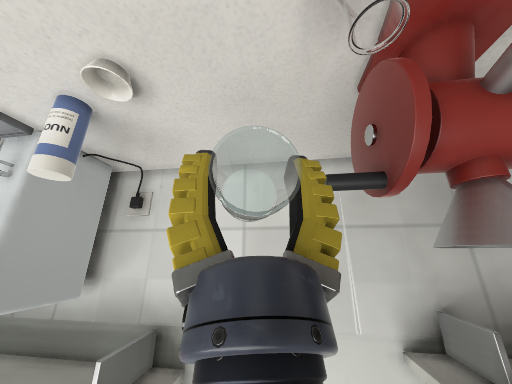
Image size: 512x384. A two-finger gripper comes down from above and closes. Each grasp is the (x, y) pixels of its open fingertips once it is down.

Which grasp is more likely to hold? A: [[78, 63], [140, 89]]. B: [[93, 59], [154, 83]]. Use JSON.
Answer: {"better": "A", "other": "finger_hits_object"}

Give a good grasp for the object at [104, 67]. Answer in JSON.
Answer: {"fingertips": [[77, 55], [140, 88]]}

